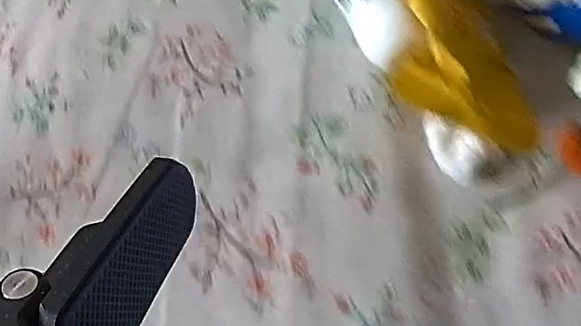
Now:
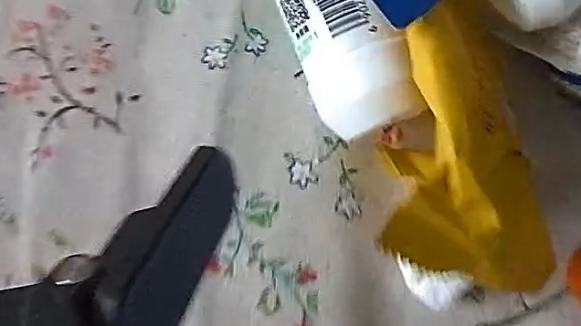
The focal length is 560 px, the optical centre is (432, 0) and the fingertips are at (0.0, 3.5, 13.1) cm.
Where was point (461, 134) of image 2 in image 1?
[440, 32]
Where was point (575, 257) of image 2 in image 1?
[566, 139]
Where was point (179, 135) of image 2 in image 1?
[278, 90]
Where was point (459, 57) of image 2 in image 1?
out of view
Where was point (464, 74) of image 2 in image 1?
[438, 0]
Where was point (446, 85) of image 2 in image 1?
[429, 9]
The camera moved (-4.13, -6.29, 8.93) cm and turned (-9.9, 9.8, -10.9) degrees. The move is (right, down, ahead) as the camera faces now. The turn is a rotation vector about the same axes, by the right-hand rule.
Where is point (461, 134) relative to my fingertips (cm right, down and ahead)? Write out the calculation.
Same point in image 1: (440, 32)
Lens distortion: small
With the camera's turn undone = (440, 32) rotated by (9.9, -9.8, 10.9) degrees = (347, -73)
Disparity in y = -73 − 134 = -207 px
Pixels from centre = -73 − 0 = -73 px
Depth = (focal length × move down − pixels from centre × move ahead) ÷ disparity = (560 × (-6.29) − (-73) × 8.93) ÷ (-207) = (-3522.4 − (-651.89)) ÷ (-207) = -2870.51 ÷ (-207) = 13.9 cm
Right of the camera = (x − centre x) × depth ÷ focal length = (461 − 432) × 13.9 ÷ 560 = 0.7 cm
Down from the camera = (y − centre y) × depth ÷ focal length = (134 − 0) × 13.9 ÷ 560 = 3.3 cm
Offset = (right, down, depth) − fingertips = (0.7, 3.3, 13.9) − (0.0, 3.5, 13.1) = (0.7, -0.2, 0.8) cm
Between the fingers? maybe
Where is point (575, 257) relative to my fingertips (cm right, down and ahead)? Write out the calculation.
Same point in image 1: (566, 139)
Lens distortion: too large to triangulate
Depth by eye ≈ 17.4 cm
Right of the camera ≈ 4.9 cm
Down from the camera ≈ 8.8 cm
Offset = (right, down, depth) − fingertips = (4.9, 8.8, 17.4) − (0.0, 3.5, 13.1) = (4.9, 5.3, 4.3) cm
Between the fingers? no
